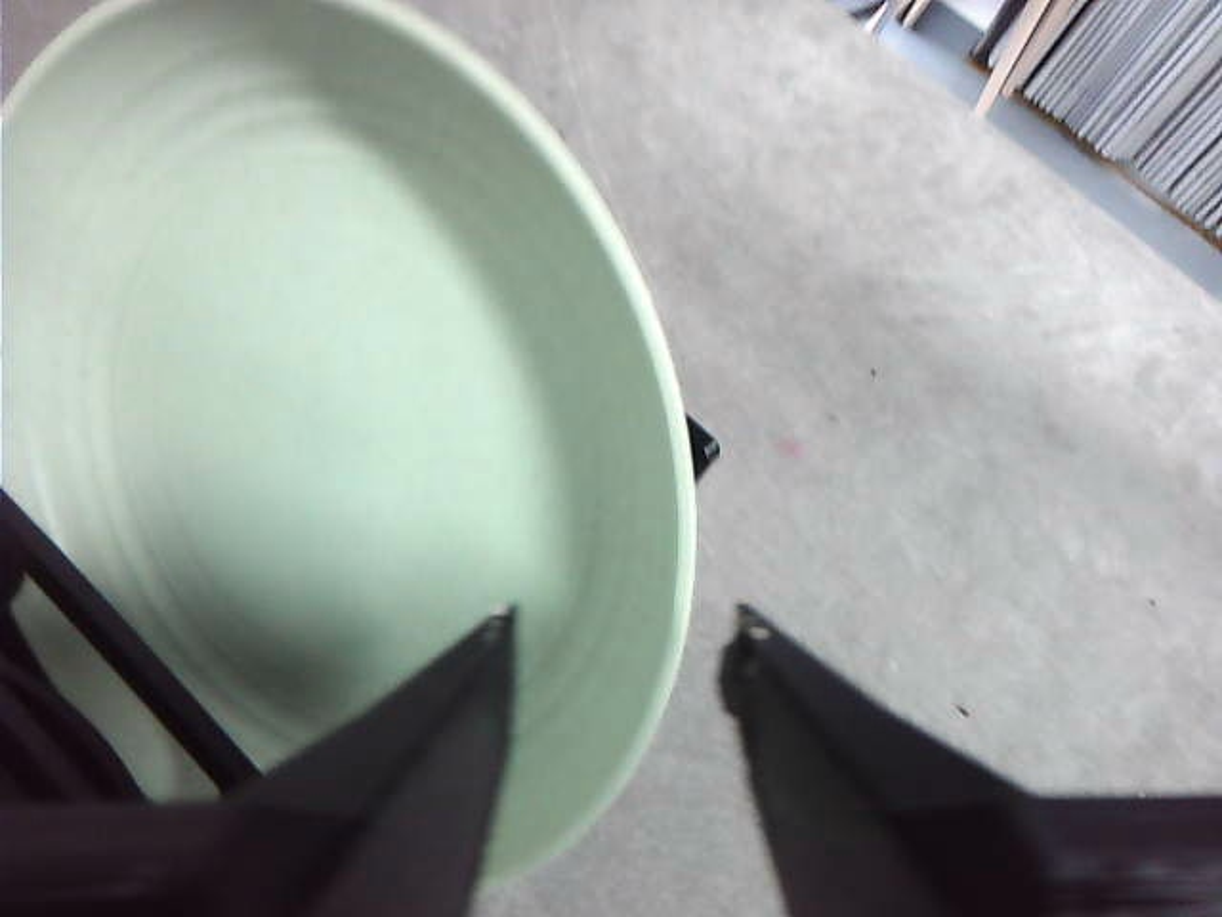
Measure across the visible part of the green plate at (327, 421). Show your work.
Actual size ≈ 18.1 cm
Edge pixels: (44, 52), (657, 723)
Size in the image = sqrt((657 - 44)^2 + (723 - 52)^2) = 909 px
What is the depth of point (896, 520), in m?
0.406
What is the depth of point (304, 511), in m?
0.215
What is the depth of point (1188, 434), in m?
0.550
